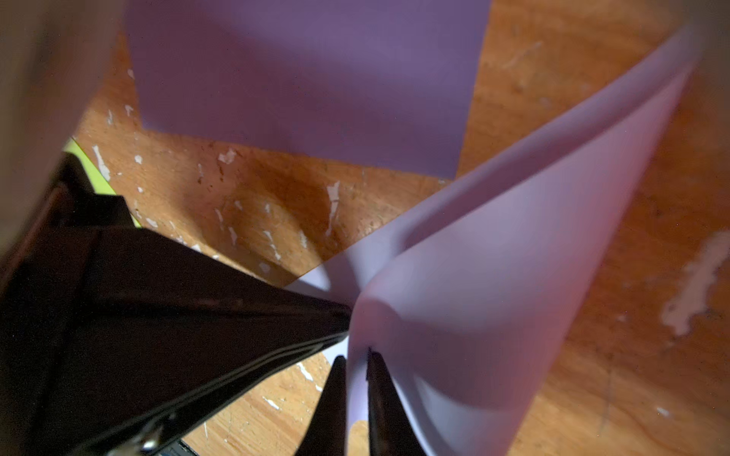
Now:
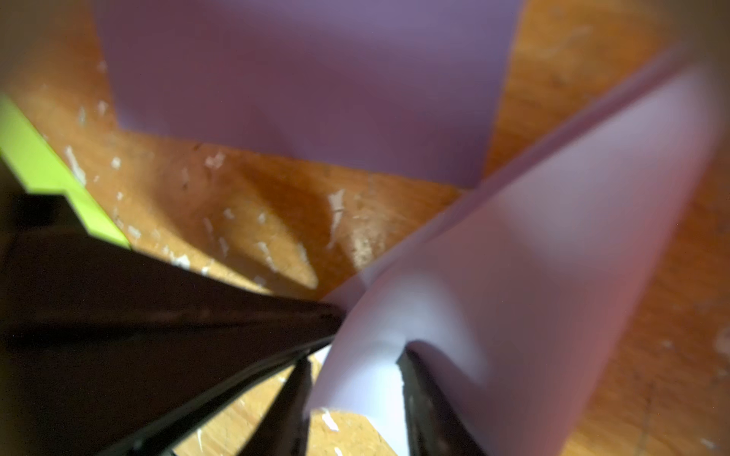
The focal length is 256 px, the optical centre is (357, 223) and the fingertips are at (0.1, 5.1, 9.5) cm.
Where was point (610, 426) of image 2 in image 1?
[578, 398]
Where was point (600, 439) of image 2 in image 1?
[570, 409]
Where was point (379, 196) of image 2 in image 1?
[370, 187]
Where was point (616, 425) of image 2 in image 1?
[582, 396]
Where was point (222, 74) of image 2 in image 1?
[236, 83]
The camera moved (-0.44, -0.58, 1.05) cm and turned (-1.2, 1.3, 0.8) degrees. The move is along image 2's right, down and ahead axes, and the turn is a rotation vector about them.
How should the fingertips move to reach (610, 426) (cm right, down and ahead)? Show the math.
Match in image 1: (578, 398)
Lens distortion: small
With the camera's turn undone = (578, 398) rotated by (1.2, -1.3, -0.8) degrees = (567, 384)
Parallax in x = 567 − 610 = -43 px
Pixels from centre = 567 − 357 = 210 px
Depth = (focal length × move right − pixels from centre × move ahead) ÷ parallax = (256 × (-0.44) − 210 × 1.05) ÷ (-43) = (-112.64 − 220.5) ÷ (-43) = -333.14 ÷ (-43) = 7.7 cm
Right of the camera ≈ 7.7 cm
Down from the camera ≈ 5.8 cm
Offset = (right, down, depth) − fingertips = (7.7, 5.8, 7.7) − (0.1, 5.1, 9.5) = (7.6, 0.7, -1.8) cm
If I closed now, would that point be between the fingertips? no
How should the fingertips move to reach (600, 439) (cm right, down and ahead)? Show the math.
Match in image 1: (570, 409)
Lens distortion: small
With the camera's turn undone = (570, 409) rotated by (1.2, -1.3, -0.8) degrees = (560, 395)
Parallax in y = 395 − 439 = -44 px
Pixels from centre = 395 − 223 = 172 px
Depth = (focal length × move down − pixels from centre × move ahead) ÷ parallax = (256 × (-0.58) − 172 × 1.05) ÷ (-44) = (-148.48 − 180.6) ÷ (-44) = -329.08 ÷ (-44) = 7.5 cm
Right of the camera ≈ 7.1 cm
Down from the camera ≈ 5.9 cm
Offset = (right, down, depth) − fingertips = (7.1, 5.9, 7.5) − (0.1, 5.1, 9.5) = (7.0, 0.8, -2.0) cm
If I closed now, would that point be between the fingertips? no
